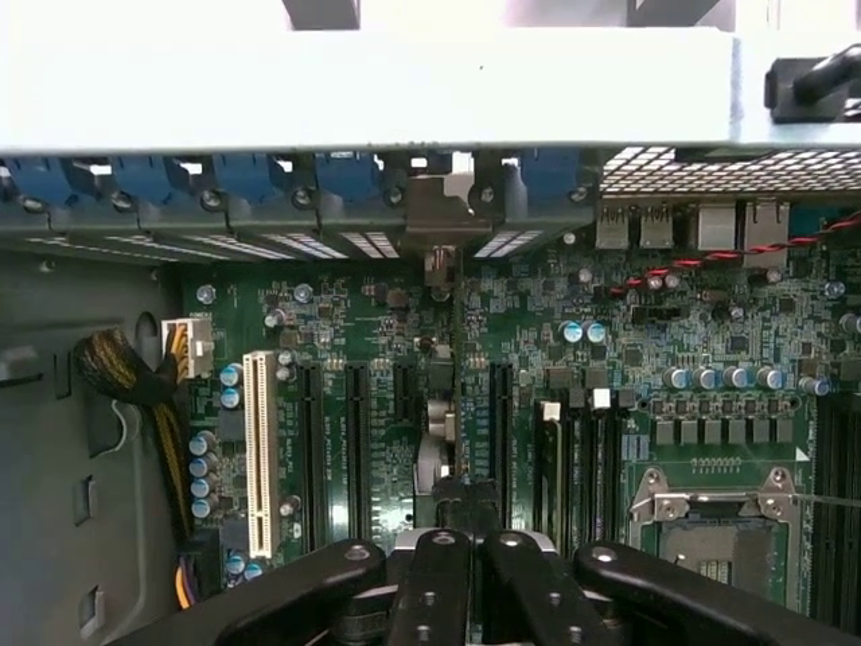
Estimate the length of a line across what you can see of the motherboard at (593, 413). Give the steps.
True size ≈ 27.3 cm
Endpoints: (189, 395), (816, 423)
Size in the image = √((816 - 189)² + (423 - 395)²) = 628 px
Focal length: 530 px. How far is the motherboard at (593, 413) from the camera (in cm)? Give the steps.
Depth = focal length · true size / size in the image = 530 · 27.3 / 628 = 23.0 cm
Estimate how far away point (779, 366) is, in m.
0.228
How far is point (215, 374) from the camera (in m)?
0.226
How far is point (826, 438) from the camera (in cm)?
22.6
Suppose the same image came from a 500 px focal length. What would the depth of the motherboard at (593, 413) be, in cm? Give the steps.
Depth = focal length · true size / size in the image = 500 · 27.3 / 628 = 21.7 cm
